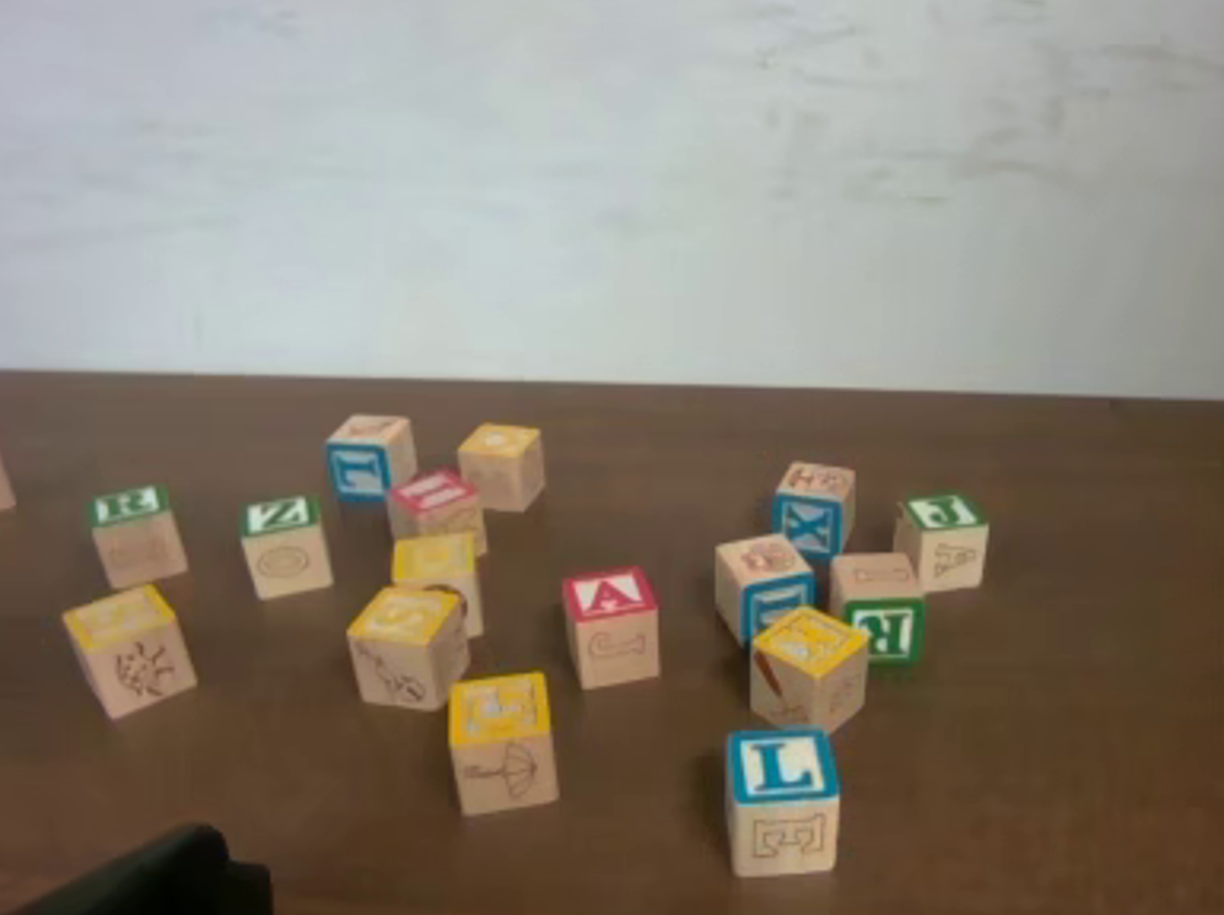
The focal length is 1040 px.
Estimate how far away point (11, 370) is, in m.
0.639
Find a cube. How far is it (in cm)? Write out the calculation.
Position in the image: (777, 764)
Endpoints: (781, 732), (787, 875)
Span in the image = √((787 - 781)² + (875 - 732)²) = 143 px
Physical span ≈ 4.2 cm
Distance = focal length × physical span / span in the image = 1040 × 4.2 / 143 = 30.5 cm
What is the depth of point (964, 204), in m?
0.572
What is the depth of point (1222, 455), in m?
0.559
